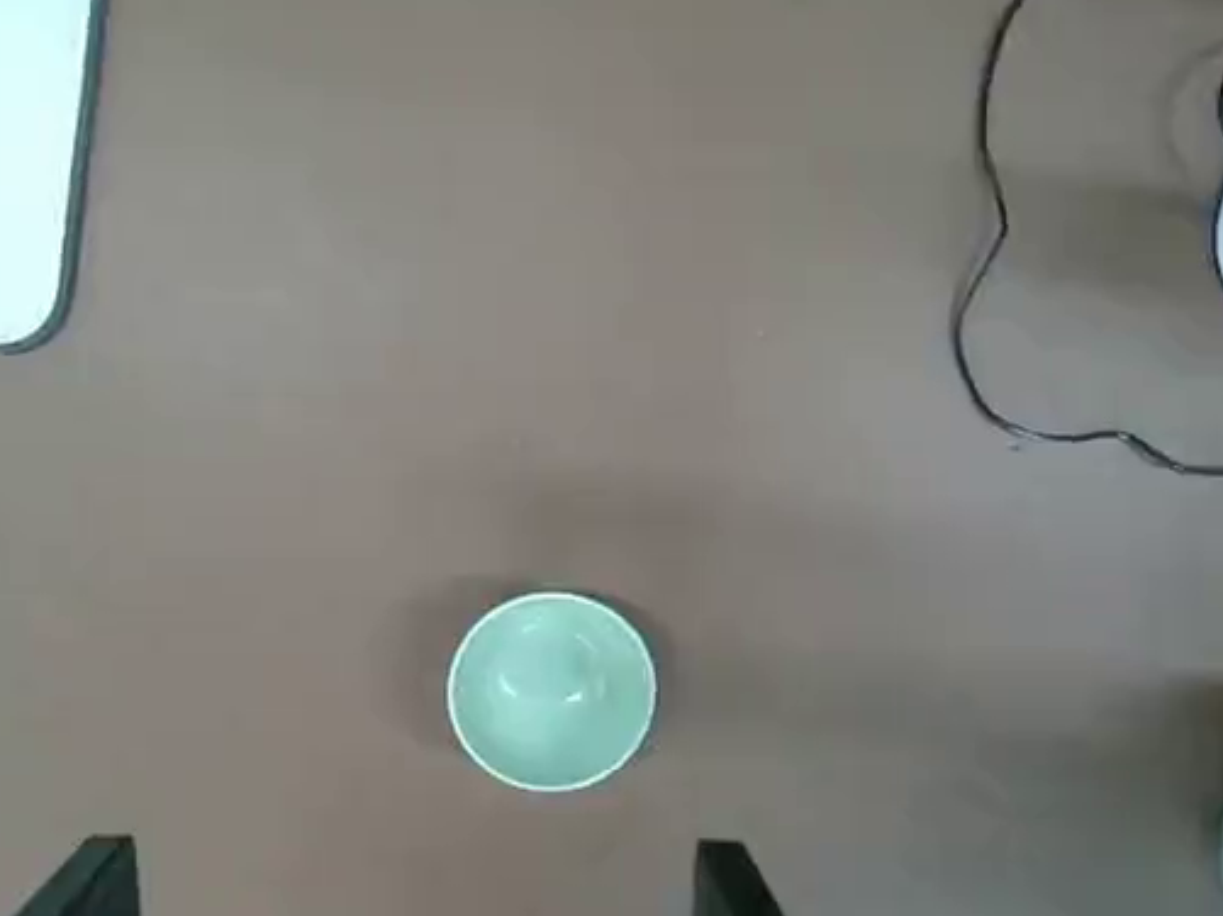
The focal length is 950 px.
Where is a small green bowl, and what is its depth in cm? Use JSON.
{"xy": [551, 683], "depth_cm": 58.6}
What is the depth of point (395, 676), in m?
0.60
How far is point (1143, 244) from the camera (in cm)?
55.7
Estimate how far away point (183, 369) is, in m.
0.58
